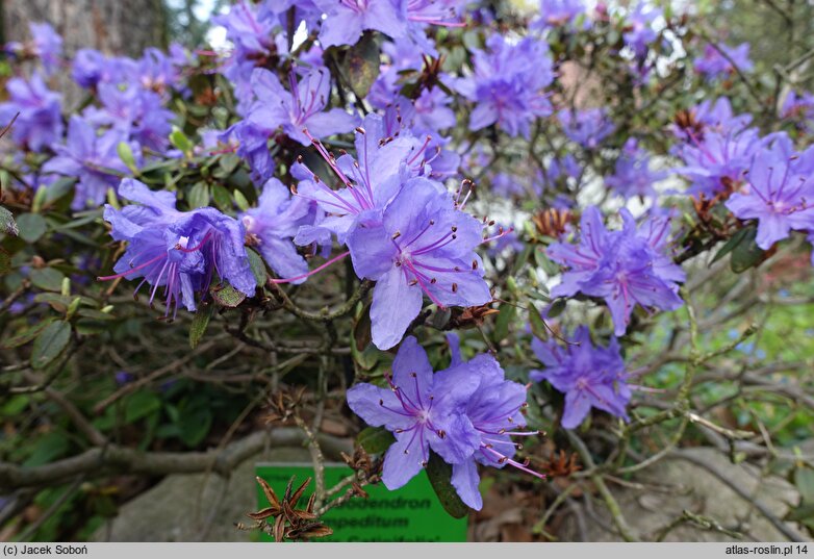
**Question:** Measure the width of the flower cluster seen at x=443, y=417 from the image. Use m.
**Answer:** 0.046 metres

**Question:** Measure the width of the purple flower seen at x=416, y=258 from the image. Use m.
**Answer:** 0.032 metres

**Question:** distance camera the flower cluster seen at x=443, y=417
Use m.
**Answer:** I'd estimate 0.174 metres.

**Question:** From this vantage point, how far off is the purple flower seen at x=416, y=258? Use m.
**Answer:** About 0.161 metres.

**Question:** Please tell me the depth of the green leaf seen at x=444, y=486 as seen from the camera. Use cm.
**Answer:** Depth: 17.7 centimetres.

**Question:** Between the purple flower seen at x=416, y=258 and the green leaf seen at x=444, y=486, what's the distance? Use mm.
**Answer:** About 58 millimetres apart.

